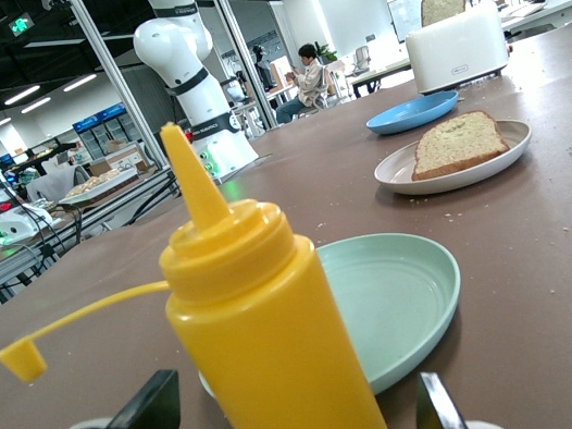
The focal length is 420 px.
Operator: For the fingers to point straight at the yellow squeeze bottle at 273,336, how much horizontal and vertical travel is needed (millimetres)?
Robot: Left by 5 mm / up by 38 mm
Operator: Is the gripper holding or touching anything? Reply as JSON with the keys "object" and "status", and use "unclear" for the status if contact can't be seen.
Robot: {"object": "yellow squeeze bottle", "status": "unclear"}
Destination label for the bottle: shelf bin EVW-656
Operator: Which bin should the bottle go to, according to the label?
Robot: Bin EVW-656
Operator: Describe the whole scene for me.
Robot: A brown table holds a squeeze bottle, several plates, a slice of bread and a toaster, with crumbs scattered about. Behind it are a white robot arm and an indoor workspace where a person is sitting. The camera view is tilted.
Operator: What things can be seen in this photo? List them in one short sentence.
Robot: There is a yellow squeeze bottle, green, blue and white plates, slices of bread, a white toaster, a white robot arm and a seated person.
